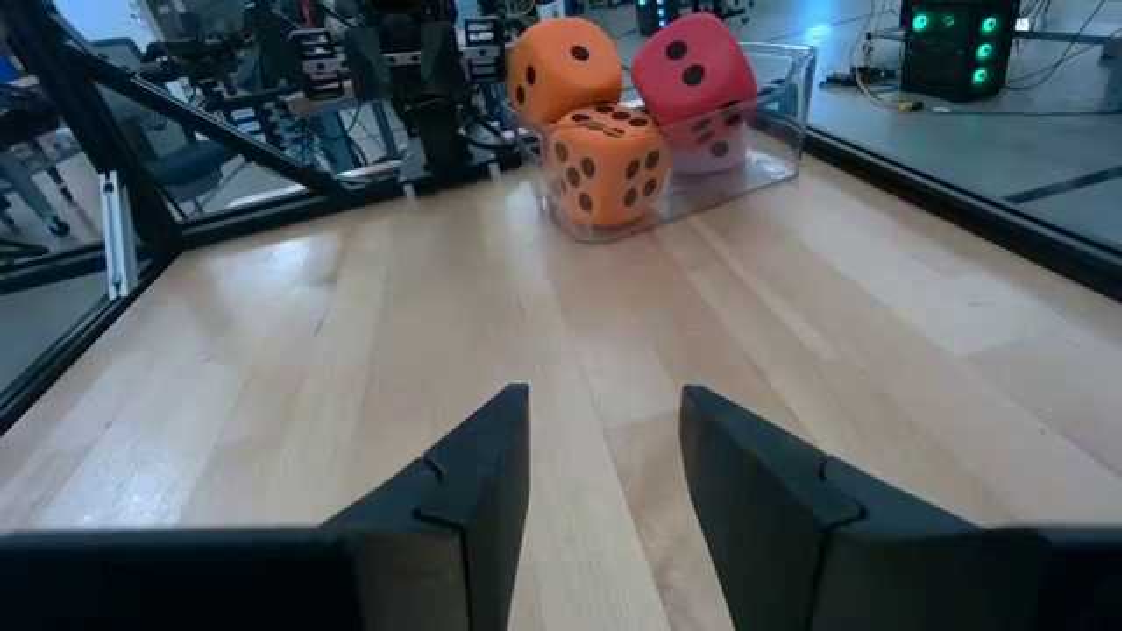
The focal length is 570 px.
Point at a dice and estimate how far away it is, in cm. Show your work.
Position in the image: (563, 70)
Endpoints: (507, 86), (615, 49)
Apparent span = √((615 − 507)² + (86 − 49)²) = 114 px
Actual span ≈ 10.0 cm
Depth = focal length × actual span ÷ apparent span = 570 × 10.0 ÷ 114 = 50.0 cm
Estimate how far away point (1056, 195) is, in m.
1.98
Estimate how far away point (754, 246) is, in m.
0.43
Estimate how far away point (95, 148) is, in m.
0.62
